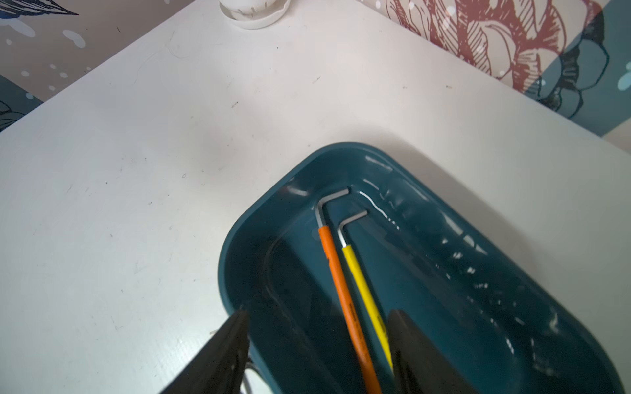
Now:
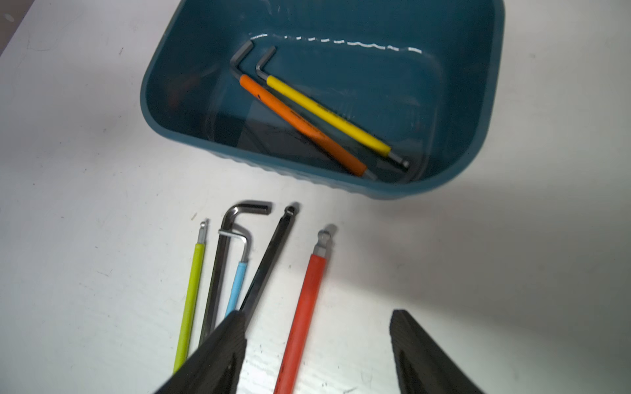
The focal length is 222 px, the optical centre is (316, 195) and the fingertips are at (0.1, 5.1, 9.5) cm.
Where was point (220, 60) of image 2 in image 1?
[313, 192]
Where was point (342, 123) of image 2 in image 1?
[391, 354]
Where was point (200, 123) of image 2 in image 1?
[264, 246]
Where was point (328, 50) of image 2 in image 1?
[417, 262]
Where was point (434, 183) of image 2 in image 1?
out of view
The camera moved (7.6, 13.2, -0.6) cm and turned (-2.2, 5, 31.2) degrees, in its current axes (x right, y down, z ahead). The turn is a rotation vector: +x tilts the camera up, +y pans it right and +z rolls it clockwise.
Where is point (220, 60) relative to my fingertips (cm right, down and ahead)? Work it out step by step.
Match in image 1: (313, 192)
Lens distortion: small
Corrected for the turn = (313, 192) rotated by (2.2, -5, -31.2) degrees = (291, 191)
Shift in y = 191 - 60 = 131 px
Pixels from centre = 191 - 195 = -4 px
Depth = (focal length × move down - pixels from centre × move ahead) / shift = (222 × 13.2 - (-4) × (-0.6)) / 131 = (2930.4 - 2.4) / 131 = 2928 / 131 = 22.4 cm
Right of the camera ≈ -9.7 cm
Down from the camera ≈ -12.7 cm
From the fingertips = (right, down, depth) - fingertips = (-9.7, -12.7, 22.4) - (0.1, 5.1, 9.5) = (-9.8, -17.8, 12.9) cm
Would closing now pinch that exact spot? no
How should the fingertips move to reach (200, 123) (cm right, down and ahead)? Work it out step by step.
Match in image 1: (264, 246)
Lens distortion: small
Corrected for the turn = (264, 246) rotated by (2.2, -5, -31.2) degrees = (277, 263)
Shift in y = 263 - 123 = 140 px
Pixels from centre = 263 - 195 = 68 px
Depth = (focal length × move down - pixels from centre × move ahead) / shift = (222 × 13.2 - 68 × (-0.6)) / 140 = (2930.4 - (-40.8)) / 140 = 2971.2 / 140 = 21.2 cm
Right of the camera ≈ -11.1 cm
Down from the camera ≈ -6.4 cm
From the fingertips = (right, down, depth) - fingertips = (-11.1, -6.4, 21.2) - (0.1, 5.1, 9.5) = (-11.2, -11.5, 11.7) cm
Would closing now pinch that exact spot? no
